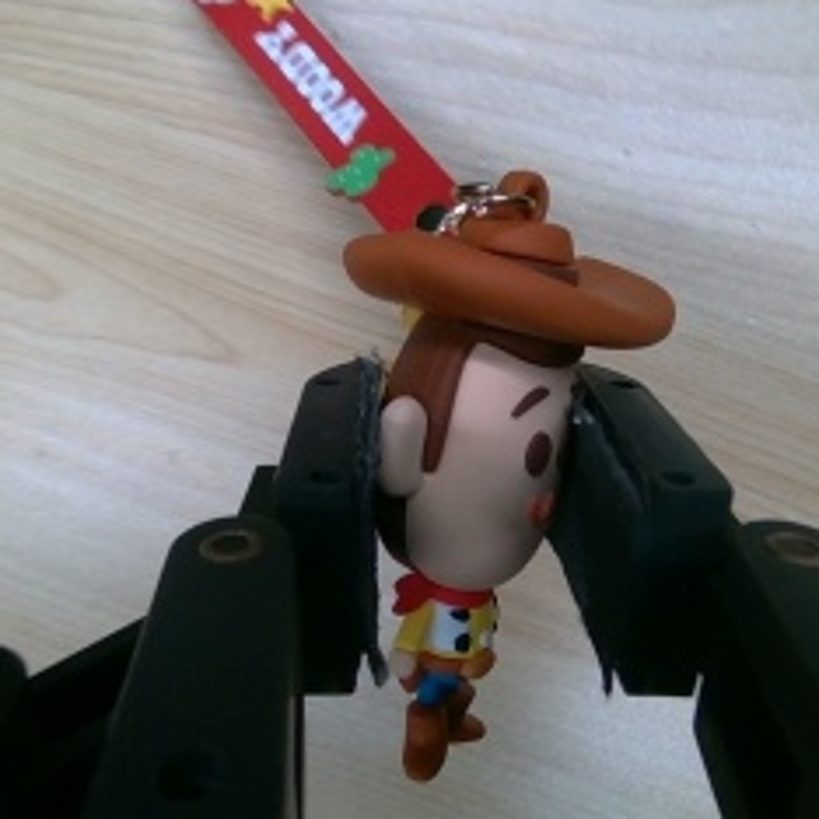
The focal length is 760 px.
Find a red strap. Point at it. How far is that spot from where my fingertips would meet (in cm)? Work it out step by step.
Where the fingertips would meet: at (464, 443), depth ≈ 11.2 cm
Red strap: at (386, 176), depth ≈ 16.3 cm
Forward = object depth − fingertip depth = 16.3 − 11.2 = 5.1 cm
Right of the fingertips ≈ -1.3 cm
Down from the fingertips ≈ -5.4 cm
Straight-line distance = √(forward² + right² + down²) = √(5.1² + (-1.3)² + (-5.4)²) = 7.5 cm
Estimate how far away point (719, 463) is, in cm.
17.3
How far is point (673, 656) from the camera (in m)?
0.08
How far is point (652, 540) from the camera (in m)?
0.07
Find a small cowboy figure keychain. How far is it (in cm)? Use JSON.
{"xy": [523, 302], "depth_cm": 8.5}
